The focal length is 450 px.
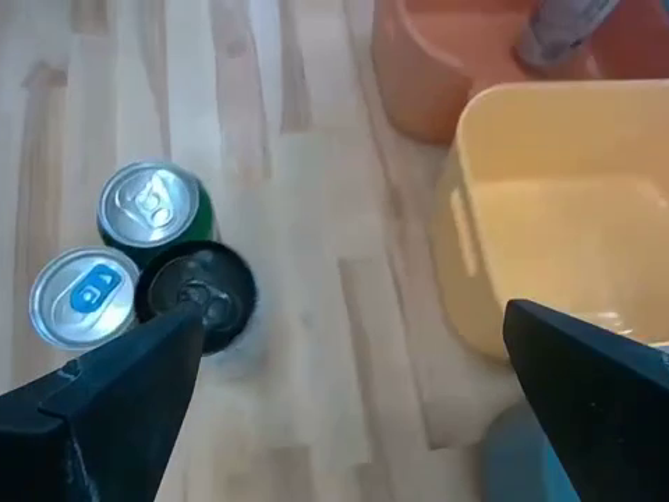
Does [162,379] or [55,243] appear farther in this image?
[55,243]

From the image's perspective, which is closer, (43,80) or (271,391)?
(271,391)

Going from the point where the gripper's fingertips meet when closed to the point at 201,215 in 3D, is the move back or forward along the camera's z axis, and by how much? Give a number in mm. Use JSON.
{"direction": "forward", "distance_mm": 146}

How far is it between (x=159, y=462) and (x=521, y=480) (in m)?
0.237

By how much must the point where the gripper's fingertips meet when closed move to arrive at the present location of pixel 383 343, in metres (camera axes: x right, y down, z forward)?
(0.031, 0.054, 0.248)

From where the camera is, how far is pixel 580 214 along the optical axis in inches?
16.39

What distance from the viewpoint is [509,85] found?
308 mm

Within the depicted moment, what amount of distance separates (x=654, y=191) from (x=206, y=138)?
1.377 feet

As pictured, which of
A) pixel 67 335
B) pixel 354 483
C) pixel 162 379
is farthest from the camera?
pixel 354 483

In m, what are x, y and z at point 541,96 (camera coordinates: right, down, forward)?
(0.145, -0.108, 0.320)

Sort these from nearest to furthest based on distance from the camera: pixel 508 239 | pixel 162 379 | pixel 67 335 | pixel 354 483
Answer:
pixel 162 379, pixel 67 335, pixel 354 483, pixel 508 239

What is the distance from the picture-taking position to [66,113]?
0.395 metres

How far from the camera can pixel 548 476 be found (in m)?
0.226

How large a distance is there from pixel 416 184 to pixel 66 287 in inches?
11.56

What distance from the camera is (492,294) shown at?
261mm

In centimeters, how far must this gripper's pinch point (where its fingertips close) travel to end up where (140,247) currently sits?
17.1

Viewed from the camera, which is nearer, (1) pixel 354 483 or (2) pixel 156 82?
(1) pixel 354 483

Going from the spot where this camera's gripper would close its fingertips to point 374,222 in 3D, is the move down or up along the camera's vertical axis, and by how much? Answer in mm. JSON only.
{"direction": "up", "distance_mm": 43}

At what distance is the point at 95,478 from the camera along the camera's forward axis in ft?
0.208

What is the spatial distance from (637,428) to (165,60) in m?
0.465

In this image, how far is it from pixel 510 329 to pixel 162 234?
193mm

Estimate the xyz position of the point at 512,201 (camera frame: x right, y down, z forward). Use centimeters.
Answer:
(16.0, -4.5, 41.2)

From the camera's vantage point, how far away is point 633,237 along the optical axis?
414 mm

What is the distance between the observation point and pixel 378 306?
36.8 cm

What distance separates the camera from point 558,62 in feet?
1.530

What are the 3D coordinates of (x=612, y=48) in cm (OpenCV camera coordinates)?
(28.4, -20.7, 46.4)

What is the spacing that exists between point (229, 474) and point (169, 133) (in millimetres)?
285
